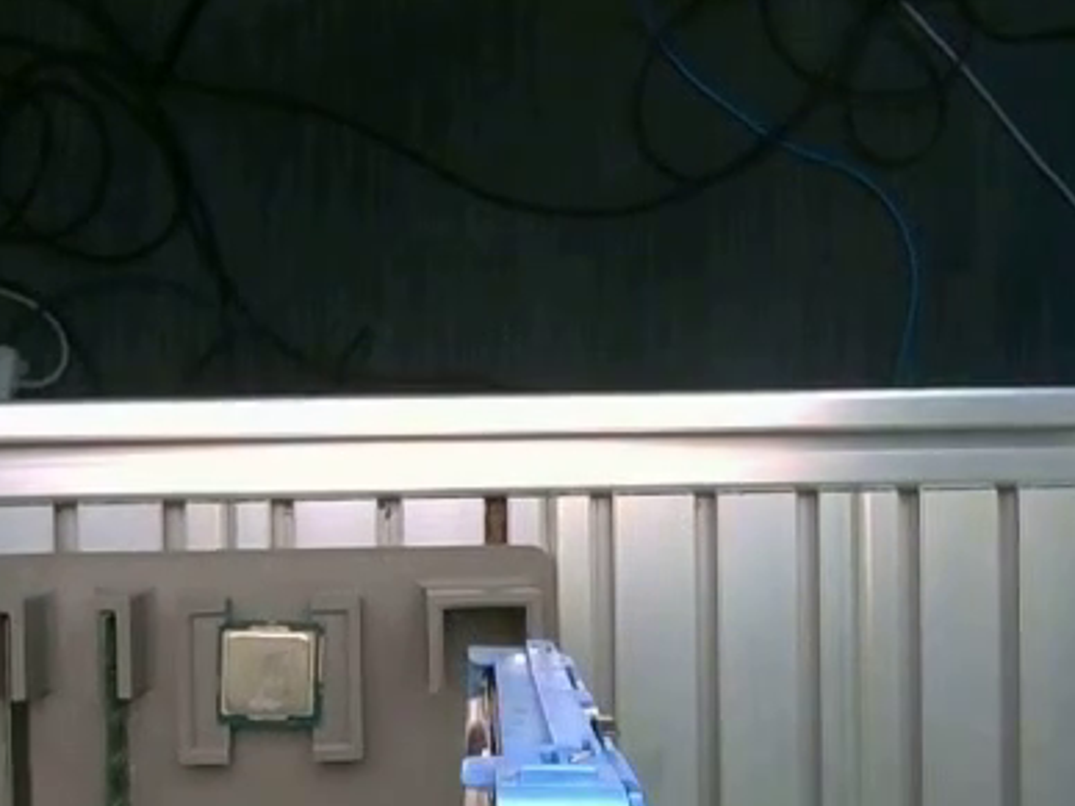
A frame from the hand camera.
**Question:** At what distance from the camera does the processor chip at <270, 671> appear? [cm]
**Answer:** 38.6 cm.

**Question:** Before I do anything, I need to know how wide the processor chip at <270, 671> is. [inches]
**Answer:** 1.4 in.

